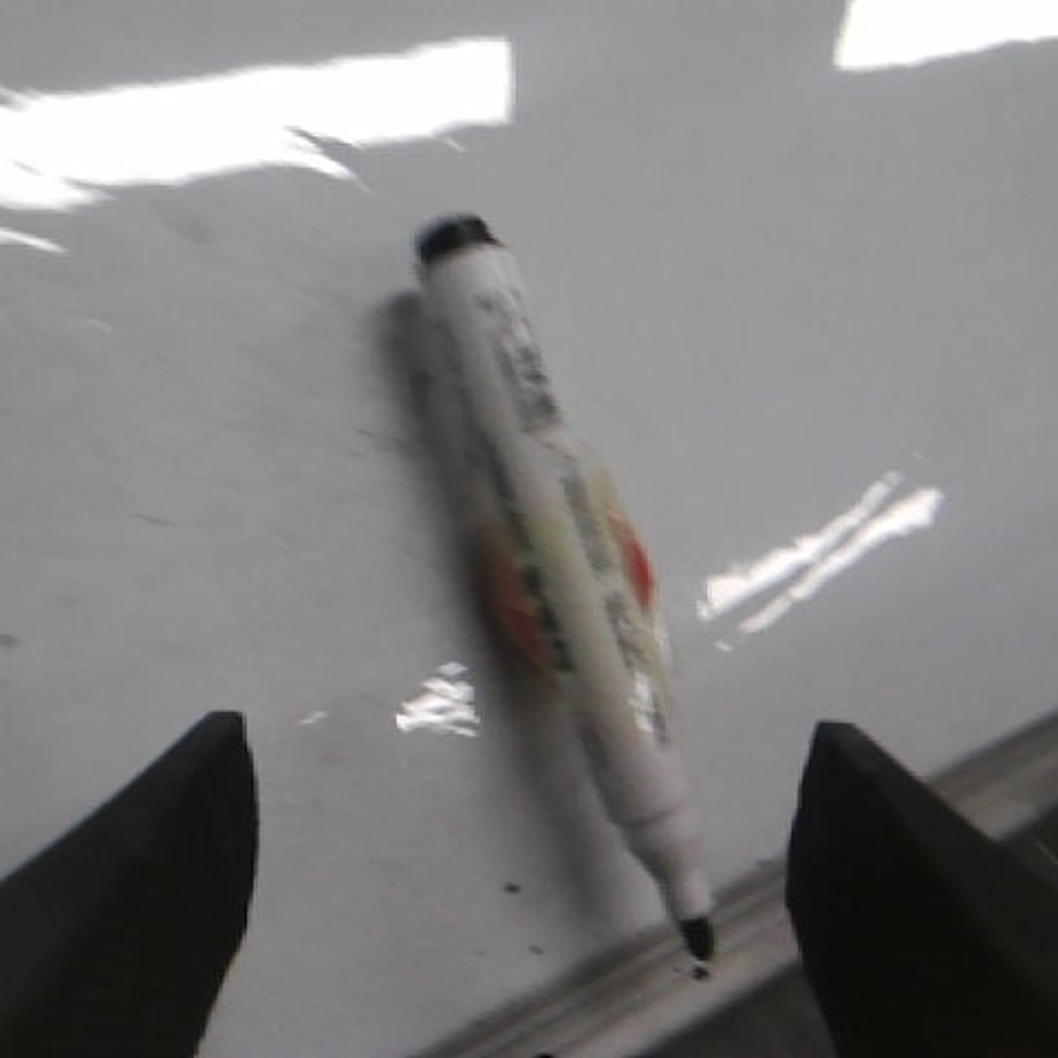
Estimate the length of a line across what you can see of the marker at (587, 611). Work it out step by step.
True size ~ 12.8 cm
Edges: (454, 217), (705, 959)
Size in the image = sqrt((705 - 454)**2 + (959 - 217)**2) = 783 px
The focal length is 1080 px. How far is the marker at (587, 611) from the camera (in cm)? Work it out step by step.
Distance = focal length * true size / size in the image = 1080 * 12.8 / 783 = 17.7 cm
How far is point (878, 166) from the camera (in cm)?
24.8
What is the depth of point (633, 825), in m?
0.17
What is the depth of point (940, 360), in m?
0.25
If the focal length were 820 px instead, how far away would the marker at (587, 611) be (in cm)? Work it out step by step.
Distance = focal length * true size / size in the image = 820 * 12.8 / 783 = 13.4 cm
